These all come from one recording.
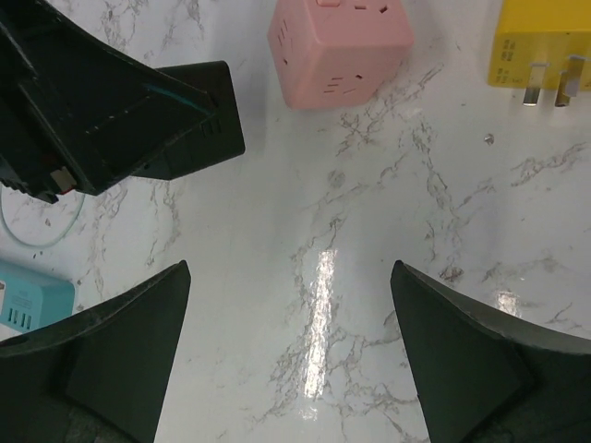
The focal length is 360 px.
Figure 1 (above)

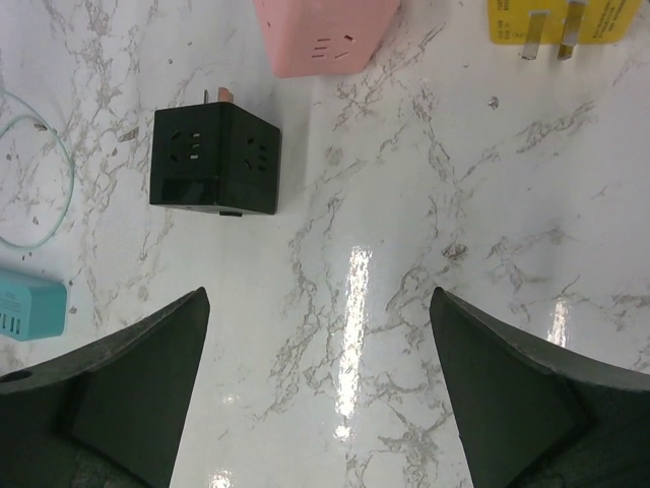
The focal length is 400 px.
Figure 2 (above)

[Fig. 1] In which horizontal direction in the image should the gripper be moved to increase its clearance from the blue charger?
right
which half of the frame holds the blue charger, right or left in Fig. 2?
left
